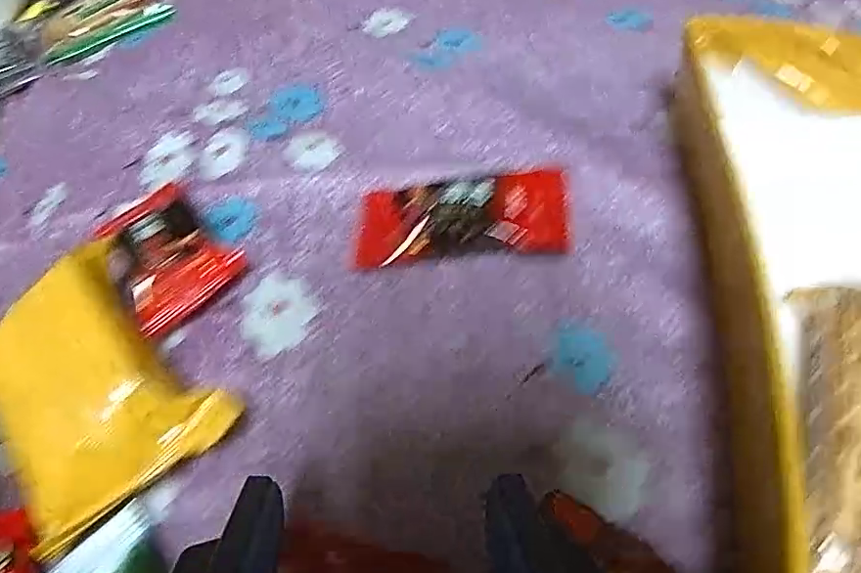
answer left or right: which way must the yellow packet seen at [91, 415] move to be horizontally centred in the image?
right
Taking the yellow packet seen at [91, 415] as reference, does the small red candy packet seen at [498, 211] lie to the right or left of it in the picture?
right
Vertically in the image, from the small red candy packet seen at [498, 211] to the yellow packet seen at [91, 415]: up or down?
down
